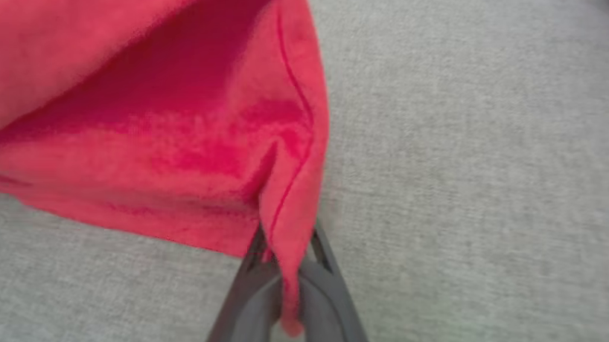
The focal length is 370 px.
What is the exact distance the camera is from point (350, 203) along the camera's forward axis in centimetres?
12.1

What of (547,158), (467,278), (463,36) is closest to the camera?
(467,278)

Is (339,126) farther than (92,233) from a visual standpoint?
Yes

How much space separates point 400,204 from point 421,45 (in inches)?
3.51

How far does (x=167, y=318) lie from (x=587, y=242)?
125mm

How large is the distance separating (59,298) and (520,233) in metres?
0.141

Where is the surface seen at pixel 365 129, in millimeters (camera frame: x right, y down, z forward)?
(23, -15, 139)

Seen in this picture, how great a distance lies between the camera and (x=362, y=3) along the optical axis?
198 mm

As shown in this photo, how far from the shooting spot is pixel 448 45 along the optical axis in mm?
170

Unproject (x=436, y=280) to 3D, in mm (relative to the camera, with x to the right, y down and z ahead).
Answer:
(37, 31, 106)

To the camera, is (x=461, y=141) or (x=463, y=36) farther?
(x=463, y=36)

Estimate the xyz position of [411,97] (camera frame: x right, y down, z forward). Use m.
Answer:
(0.043, -0.030, 0.149)

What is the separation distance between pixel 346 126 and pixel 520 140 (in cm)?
6.3

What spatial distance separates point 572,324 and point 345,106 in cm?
9.9

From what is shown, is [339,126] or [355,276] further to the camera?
[339,126]

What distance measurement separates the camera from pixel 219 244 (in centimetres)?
11.3

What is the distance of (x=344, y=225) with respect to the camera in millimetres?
116

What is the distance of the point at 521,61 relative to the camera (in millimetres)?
162

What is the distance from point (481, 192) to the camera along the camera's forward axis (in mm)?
122

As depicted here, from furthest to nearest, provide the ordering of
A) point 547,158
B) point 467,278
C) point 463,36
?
1. point 463,36
2. point 547,158
3. point 467,278

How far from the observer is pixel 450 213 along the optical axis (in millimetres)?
118

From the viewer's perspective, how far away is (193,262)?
0.112 meters

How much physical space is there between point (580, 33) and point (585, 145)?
0.258ft
